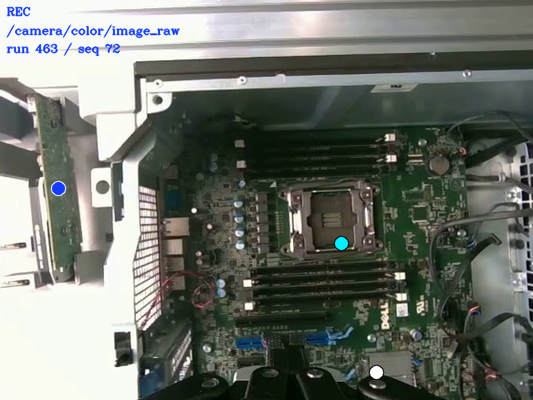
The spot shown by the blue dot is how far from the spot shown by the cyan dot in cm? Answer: 26.6
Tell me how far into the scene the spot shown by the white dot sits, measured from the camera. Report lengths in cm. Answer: 34.9
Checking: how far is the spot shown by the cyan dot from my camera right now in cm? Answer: 35.7
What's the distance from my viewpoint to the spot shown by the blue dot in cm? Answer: 31.3
